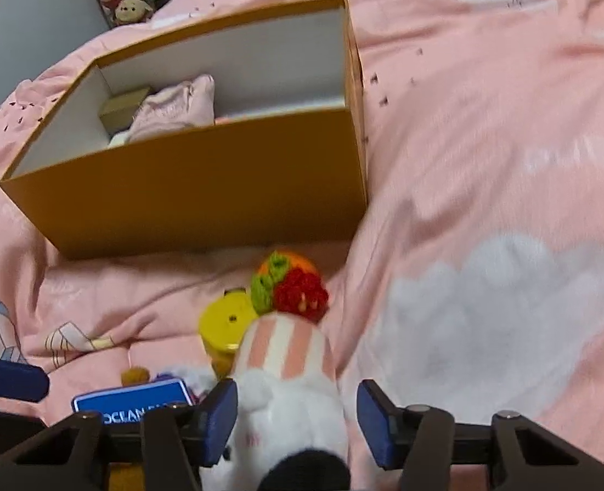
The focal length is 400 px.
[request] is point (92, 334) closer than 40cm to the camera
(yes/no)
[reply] Yes
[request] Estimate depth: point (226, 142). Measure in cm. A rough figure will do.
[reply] It's 24cm away.
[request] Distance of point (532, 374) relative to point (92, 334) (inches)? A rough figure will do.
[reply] About 12in.
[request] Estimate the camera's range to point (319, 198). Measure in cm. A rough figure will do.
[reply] Roughly 28cm.
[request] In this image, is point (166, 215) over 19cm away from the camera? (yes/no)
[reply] Yes
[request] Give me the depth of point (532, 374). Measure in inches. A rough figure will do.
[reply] It's 5in away.
